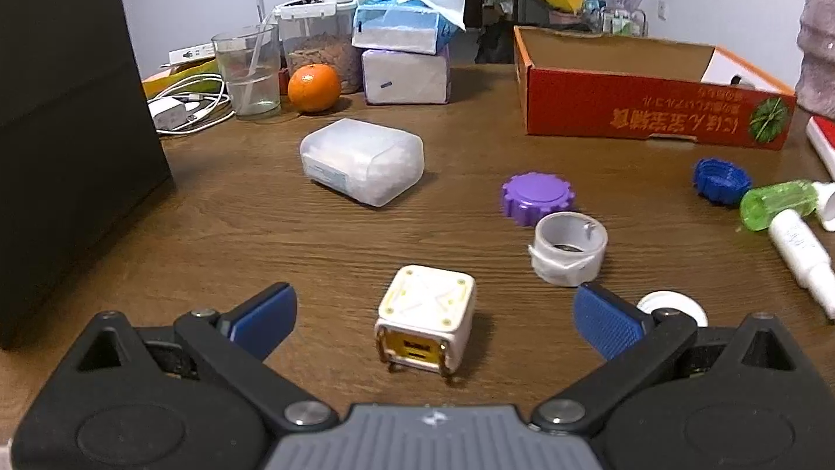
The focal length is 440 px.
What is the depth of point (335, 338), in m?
0.220
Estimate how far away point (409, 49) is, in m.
0.483
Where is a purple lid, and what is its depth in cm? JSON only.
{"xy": [533, 196], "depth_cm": 30.2}
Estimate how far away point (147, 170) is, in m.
0.347
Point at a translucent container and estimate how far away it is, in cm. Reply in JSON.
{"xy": [368, 162], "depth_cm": 31.6}
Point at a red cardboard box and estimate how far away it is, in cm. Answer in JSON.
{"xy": [582, 85], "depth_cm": 39.6}
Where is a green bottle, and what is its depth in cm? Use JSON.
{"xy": [782, 198], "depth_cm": 26.3}
